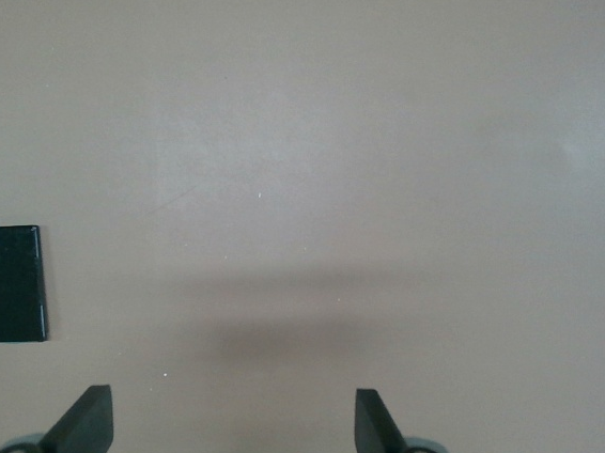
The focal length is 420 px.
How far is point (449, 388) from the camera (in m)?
0.575
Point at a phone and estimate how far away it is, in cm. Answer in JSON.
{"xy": [12, 250], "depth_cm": 54.5}
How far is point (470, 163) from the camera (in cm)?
54.6
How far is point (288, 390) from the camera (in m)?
0.573
